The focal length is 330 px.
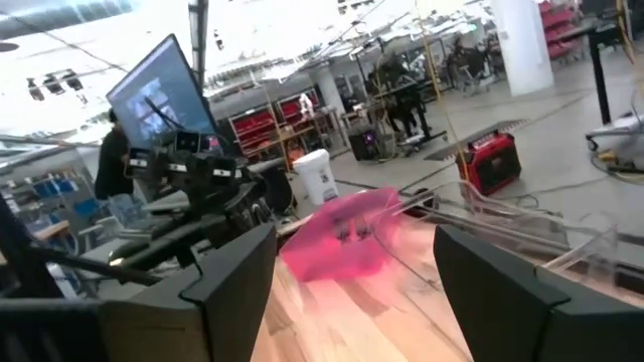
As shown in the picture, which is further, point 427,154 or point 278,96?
point 278,96

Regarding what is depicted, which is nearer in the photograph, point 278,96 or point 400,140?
point 400,140

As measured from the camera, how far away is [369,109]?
5604mm

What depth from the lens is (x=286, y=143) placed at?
5.99 m

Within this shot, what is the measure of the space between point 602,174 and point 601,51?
1.14m

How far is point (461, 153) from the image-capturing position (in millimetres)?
2623

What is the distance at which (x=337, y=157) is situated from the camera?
6.27 m

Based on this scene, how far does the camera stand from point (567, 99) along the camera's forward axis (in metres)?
4.56

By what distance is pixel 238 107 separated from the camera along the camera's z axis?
18.941 feet

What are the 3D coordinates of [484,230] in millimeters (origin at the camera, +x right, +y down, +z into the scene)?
(255, 77, 522)

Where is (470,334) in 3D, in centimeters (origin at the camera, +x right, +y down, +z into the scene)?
(3.8, 4.0, 8.5)

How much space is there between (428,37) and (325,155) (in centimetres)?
342.7

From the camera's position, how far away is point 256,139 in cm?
589.0

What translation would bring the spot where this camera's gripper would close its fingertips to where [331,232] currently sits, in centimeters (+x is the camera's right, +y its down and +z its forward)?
(0.3, 9.9, 66.3)

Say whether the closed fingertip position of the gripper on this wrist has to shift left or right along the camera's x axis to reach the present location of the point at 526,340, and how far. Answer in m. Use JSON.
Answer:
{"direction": "right", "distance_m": 0.030}

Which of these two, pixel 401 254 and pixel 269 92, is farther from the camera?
pixel 269 92

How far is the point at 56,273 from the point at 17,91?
531.8 cm

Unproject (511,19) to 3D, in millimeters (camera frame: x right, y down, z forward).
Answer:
(3068, -2700, 5330)

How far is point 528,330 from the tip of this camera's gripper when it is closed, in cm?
5.5

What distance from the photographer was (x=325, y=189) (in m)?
4.09

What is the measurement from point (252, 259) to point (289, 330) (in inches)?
17.46

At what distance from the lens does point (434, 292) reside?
44.2 centimetres

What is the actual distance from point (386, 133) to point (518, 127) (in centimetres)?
194.4

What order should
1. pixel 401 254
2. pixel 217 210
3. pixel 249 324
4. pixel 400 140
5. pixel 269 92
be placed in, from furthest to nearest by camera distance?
pixel 269 92 → pixel 400 140 → pixel 217 210 → pixel 401 254 → pixel 249 324

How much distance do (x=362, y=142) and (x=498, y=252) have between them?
17.980 ft

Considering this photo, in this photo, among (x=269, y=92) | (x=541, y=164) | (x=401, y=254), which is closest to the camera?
(x=401, y=254)

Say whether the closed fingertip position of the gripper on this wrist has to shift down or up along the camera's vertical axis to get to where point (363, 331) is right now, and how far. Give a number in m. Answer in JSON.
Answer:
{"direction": "down", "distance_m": 0.173}
